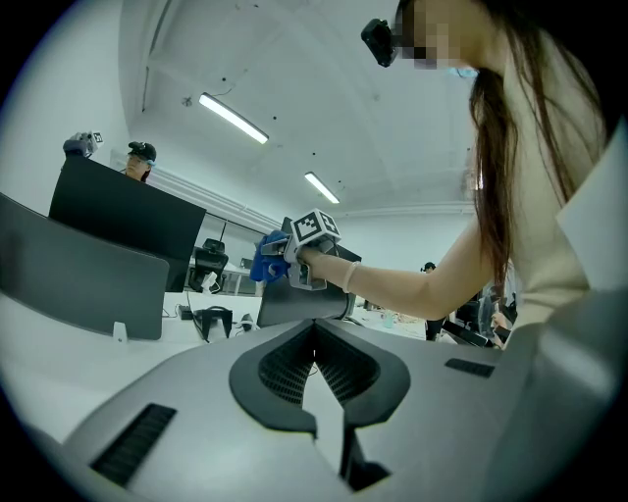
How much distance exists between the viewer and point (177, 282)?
0.461 metres

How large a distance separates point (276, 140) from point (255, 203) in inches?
59.23

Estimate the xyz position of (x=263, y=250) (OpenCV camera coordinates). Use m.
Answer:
(-0.123, 0.005, 0.370)

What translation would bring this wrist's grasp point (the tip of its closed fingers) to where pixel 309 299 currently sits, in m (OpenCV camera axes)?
(-0.015, 0.142, 0.440)

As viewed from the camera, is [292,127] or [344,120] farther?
[292,127]

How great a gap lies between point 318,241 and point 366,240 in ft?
12.095

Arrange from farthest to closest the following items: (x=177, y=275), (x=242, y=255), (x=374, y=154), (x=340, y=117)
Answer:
1. (x=242, y=255)
2. (x=374, y=154)
3. (x=340, y=117)
4. (x=177, y=275)

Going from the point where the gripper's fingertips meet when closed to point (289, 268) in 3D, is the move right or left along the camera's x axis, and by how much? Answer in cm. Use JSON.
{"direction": "left", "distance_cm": 5.6}

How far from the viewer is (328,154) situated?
2.734 metres

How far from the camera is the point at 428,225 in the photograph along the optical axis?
114.14 inches

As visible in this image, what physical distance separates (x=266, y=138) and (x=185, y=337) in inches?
98.38

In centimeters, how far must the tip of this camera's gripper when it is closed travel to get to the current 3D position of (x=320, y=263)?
20.2

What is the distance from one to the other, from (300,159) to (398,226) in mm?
2805

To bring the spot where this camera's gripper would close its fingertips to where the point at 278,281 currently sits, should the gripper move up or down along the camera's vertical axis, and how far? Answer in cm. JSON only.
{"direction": "down", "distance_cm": 4.8}

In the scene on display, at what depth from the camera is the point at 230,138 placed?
94.98 inches

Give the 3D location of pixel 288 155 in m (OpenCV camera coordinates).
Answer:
(-0.487, -2.025, 2.889)

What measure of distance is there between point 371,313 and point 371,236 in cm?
270.9

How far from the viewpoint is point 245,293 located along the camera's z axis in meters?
3.430

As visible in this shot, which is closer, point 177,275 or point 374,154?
point 177,275

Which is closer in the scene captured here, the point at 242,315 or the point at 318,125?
the point at 242,315

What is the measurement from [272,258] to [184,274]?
1.438 feet

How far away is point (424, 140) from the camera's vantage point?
71.44 inches

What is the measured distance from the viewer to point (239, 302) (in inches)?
36.38

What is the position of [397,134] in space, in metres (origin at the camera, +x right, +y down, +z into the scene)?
(1.439, -1.902, 1.904)

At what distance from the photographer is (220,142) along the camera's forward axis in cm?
245.9

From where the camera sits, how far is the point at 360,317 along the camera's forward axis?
114.6 cm

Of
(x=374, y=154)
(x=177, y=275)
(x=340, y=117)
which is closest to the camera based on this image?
(x=177, y=275)
